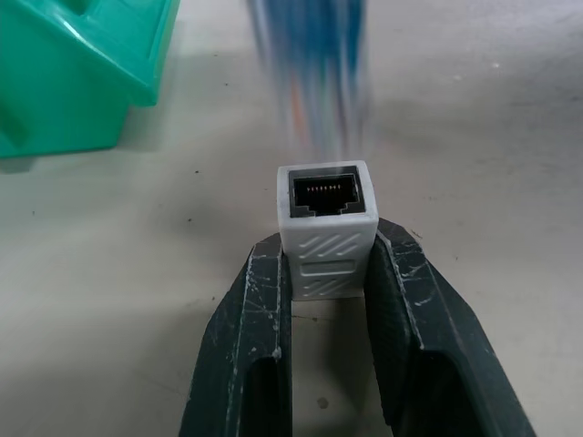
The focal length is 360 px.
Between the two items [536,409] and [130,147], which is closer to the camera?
[536,409]

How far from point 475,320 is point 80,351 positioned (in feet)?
0.307

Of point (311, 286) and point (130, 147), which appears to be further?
point (130, 147)

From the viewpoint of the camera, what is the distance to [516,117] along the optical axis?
0.137 meters

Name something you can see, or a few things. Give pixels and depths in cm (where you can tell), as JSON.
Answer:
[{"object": "green bin", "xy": [76, 73]}, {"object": "white coupler", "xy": [326, 228], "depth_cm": 7.7}]

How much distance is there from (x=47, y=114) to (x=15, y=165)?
34 mm

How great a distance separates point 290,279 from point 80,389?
58 mm

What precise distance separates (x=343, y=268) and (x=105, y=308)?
0.067 metres

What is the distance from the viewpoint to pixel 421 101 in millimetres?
145

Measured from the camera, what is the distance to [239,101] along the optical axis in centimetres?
15.3

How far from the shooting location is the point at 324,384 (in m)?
0.084

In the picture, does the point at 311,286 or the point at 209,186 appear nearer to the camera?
the point at 311,286

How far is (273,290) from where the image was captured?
2.72 inches

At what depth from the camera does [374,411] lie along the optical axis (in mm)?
80

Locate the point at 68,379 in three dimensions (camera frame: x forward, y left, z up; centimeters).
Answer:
(8.9, 5.6, -4.0)

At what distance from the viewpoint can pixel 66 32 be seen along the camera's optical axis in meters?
0.101

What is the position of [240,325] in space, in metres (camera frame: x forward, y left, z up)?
(0.063, 0.009, -0.019)

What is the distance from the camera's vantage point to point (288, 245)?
0.080m
